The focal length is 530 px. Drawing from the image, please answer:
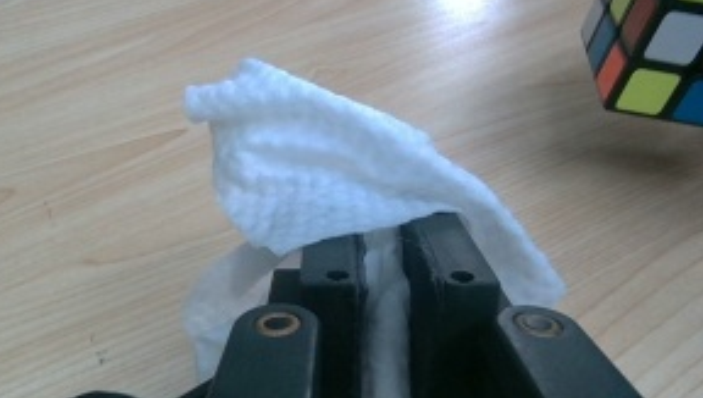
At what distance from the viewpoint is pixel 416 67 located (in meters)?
0.270

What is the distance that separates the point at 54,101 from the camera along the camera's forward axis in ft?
0.801

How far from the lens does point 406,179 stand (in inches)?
3.65

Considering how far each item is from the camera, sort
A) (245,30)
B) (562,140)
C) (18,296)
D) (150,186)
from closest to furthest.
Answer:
1. (18,296)
2. (150,186)
3. (562,140)
4. (245,30)

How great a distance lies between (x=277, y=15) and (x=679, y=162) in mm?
213

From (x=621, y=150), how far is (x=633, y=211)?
3.5 cm

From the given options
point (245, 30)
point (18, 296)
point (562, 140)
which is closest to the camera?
point (18, 296)

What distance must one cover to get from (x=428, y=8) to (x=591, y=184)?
0.490ft

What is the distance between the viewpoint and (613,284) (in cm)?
18.3

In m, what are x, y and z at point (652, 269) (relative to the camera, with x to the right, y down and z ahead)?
(0.105, 0.025, 0.188)

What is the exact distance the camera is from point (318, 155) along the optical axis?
99mm

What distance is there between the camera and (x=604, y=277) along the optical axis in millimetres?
185

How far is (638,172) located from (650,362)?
8.8cm

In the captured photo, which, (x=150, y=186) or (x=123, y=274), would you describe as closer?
(x=123, y=274)

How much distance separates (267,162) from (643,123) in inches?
8.17

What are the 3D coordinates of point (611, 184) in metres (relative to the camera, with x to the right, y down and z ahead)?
(0.104, -0.006, 0.217)

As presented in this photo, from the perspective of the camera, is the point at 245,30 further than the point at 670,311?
Yes

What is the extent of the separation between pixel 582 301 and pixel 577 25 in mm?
185

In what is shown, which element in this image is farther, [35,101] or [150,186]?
[35,101]

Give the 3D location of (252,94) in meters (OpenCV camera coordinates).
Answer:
(-0.019, -0.020, 0.100)

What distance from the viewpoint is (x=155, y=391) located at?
151 mm

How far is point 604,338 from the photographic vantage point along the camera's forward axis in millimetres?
169

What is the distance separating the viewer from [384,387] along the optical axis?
7.7 centimetres
